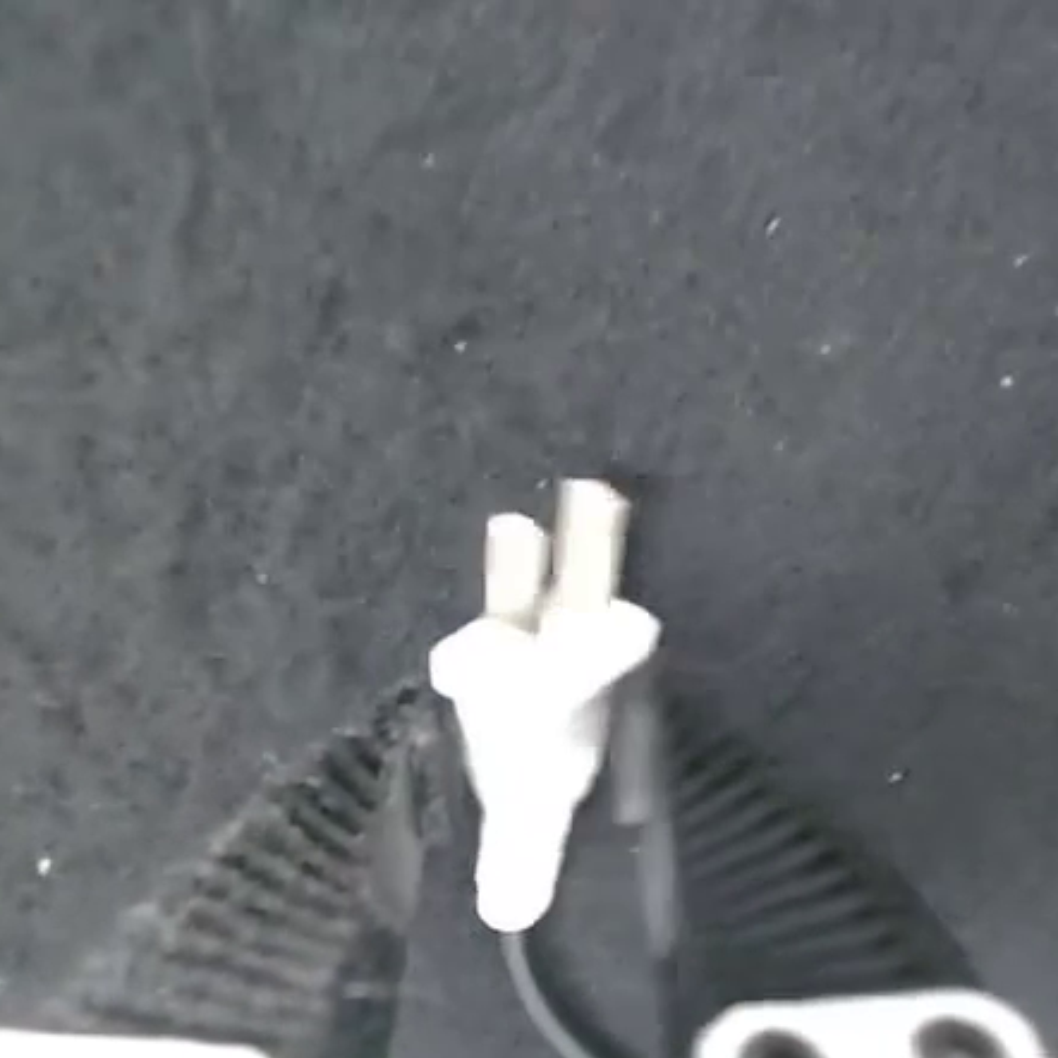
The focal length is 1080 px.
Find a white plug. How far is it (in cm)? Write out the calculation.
Position in the image: (527, 671)
Opposite edges: (432, 658), (607, 729)
Size in the image = √((607 − 432)² + (729 − 658)²) = 189 px
Actual size ≈ 2.1 cm
Distance from the camera = focal length × actual size ÷ size in the image = 1080 × 2.1 ÷ 189 = 12.0 cm
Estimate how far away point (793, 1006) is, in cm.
8.0
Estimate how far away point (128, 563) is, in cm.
11.8
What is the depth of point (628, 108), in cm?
10.6
